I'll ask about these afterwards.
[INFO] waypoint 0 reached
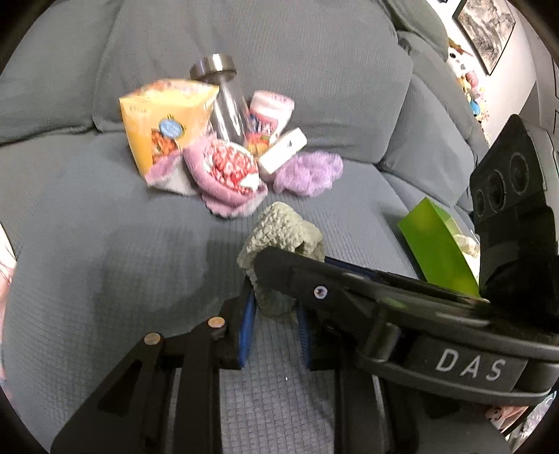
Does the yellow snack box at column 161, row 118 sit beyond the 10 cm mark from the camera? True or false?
True.
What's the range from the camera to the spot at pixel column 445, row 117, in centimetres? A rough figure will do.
49
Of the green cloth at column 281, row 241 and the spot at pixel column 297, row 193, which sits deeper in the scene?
spot at pixel column 297, row 193
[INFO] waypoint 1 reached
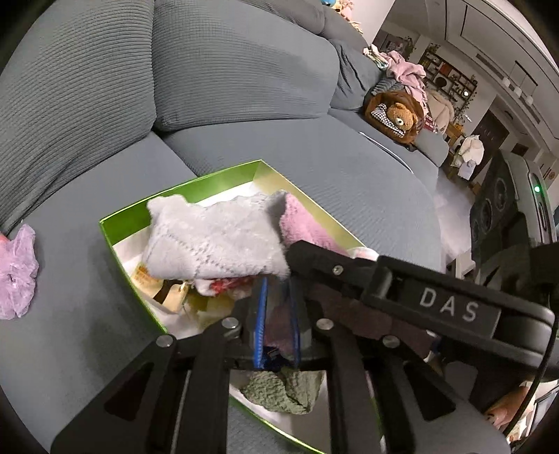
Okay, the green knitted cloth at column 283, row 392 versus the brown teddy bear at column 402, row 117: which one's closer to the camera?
green knitted cloth
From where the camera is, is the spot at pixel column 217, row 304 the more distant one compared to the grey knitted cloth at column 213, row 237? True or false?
True.
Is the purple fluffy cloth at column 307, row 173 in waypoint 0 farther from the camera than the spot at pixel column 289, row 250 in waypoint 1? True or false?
True.
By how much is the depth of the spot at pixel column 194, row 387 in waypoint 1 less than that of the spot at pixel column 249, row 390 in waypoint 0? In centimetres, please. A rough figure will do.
8
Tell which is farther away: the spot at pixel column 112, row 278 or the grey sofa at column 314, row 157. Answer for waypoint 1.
grey sofa at column 314, row 157
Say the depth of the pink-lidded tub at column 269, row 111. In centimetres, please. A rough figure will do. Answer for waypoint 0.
27
